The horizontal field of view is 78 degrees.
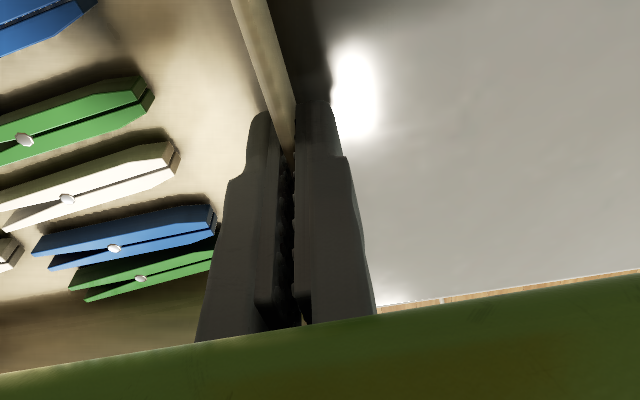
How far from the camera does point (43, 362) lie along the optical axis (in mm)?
181

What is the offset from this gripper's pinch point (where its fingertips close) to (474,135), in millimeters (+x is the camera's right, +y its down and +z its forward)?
(65, 9, 4)

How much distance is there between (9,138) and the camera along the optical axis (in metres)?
0.122

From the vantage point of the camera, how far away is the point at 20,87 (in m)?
0.123

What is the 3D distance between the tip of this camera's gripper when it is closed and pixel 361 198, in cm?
4.7

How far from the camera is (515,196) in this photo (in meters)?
0.168

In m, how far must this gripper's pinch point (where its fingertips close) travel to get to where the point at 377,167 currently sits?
0.039

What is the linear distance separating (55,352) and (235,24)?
0.171 metres

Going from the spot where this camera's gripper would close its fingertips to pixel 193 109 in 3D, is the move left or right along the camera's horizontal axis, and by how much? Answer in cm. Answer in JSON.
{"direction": "left", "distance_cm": 3.4}

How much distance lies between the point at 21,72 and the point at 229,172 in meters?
0.069

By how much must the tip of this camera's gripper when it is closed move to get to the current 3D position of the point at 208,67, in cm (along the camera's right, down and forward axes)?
(-2.6, -0.7, -2.1)

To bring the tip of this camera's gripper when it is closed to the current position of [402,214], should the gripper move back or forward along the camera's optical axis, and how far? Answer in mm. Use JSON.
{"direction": "forward", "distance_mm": 30}

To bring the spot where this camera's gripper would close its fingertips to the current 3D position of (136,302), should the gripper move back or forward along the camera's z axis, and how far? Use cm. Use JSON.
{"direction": "forward", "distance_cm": 5.2}

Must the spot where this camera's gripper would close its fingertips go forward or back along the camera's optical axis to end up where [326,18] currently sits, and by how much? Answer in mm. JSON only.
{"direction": "back", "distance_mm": 25}

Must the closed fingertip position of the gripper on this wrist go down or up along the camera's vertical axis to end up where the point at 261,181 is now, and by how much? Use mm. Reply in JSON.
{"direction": "down", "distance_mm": 29}

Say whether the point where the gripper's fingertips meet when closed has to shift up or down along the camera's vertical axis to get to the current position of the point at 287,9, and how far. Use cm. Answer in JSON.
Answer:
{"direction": "up", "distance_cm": 2.2}

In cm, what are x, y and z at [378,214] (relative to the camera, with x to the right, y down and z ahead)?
(2.5, 0.6, 17.1)

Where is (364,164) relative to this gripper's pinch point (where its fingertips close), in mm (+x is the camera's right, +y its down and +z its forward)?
(25, 19, 11)

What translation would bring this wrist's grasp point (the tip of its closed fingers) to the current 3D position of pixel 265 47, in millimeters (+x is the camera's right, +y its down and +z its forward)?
(-5, -2, -50)

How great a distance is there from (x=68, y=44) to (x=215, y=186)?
0.064 meters
